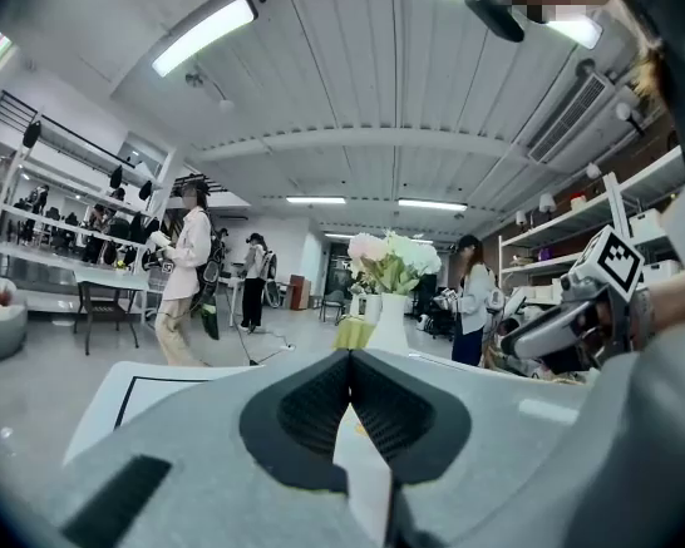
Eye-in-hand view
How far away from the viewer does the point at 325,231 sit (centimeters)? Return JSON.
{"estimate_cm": 530.7}
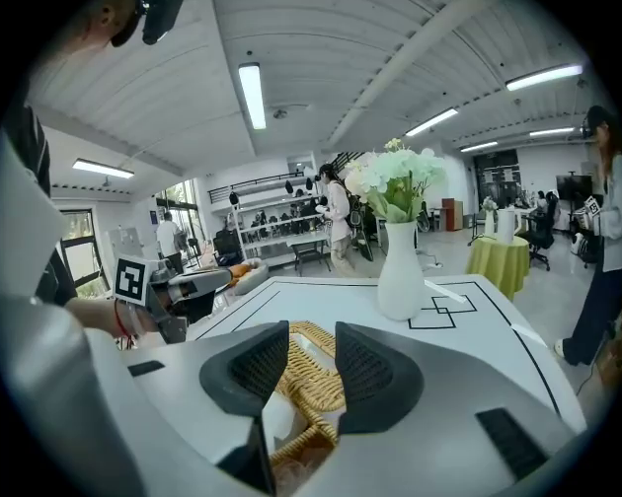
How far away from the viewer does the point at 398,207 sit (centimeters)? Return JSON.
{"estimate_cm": 22.1}
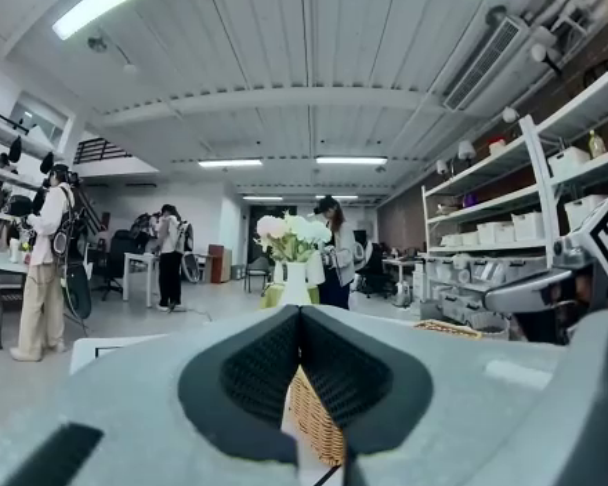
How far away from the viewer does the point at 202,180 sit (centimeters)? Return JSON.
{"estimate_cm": 479.4}
